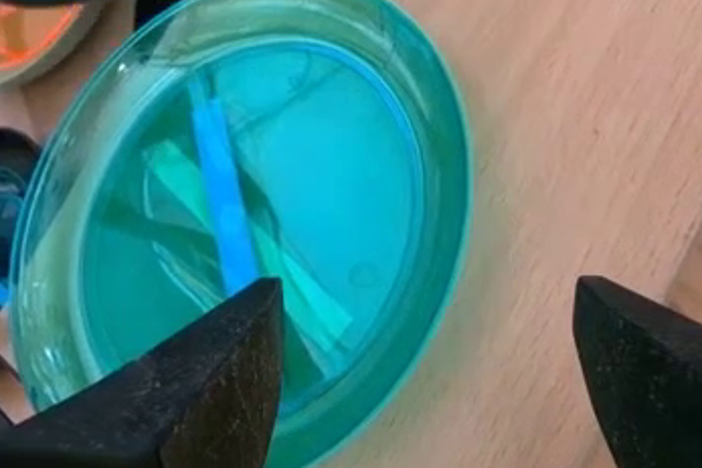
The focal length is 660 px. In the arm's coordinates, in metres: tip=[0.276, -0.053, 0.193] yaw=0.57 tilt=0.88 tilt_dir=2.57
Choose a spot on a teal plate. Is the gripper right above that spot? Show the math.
Teal plate: pixel (241, 225)
Spot straight below the gripper: (531, 358)
Gap right in the picture ≈ -0.083 m
Gap up in the picture ≈ 0.043 m
Picture right, in the arm's axes = (cos(yaw), sin(yaw)) = (cos(0.57), sin(0.57)) = (0.842, 0.540)
Picture up, in the arm's axes = (-sin(yaw), cos(yaw)) = (-0.540, 0.842)
Move = gap right × picture right + gap up × picture up = -0.083 × (0.842, 0.540) + 0.043 × (-0.540, 0.842) = (-0.093, -0.009) m
New position = tip + move = (0.276, -0.053) + (-0.093, -0.009) = (0.183, -0.062) m
Distance to move = √((-0.093)² + (-0.009)²) = 0.093 m
Lined up (within 0.02 m)? 0.093 ≥ 0.02, so no
